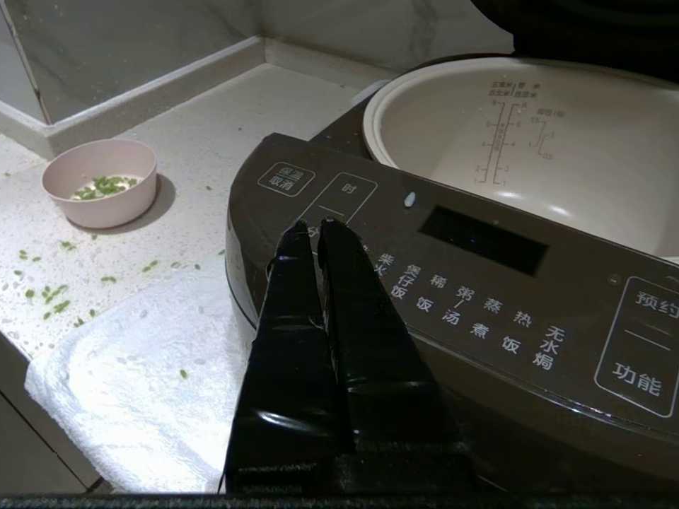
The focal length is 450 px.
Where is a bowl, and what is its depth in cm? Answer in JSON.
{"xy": [105, 158], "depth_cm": 53.0}
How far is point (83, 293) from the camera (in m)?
0.416
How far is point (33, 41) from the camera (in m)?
0.501
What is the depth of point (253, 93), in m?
0.716
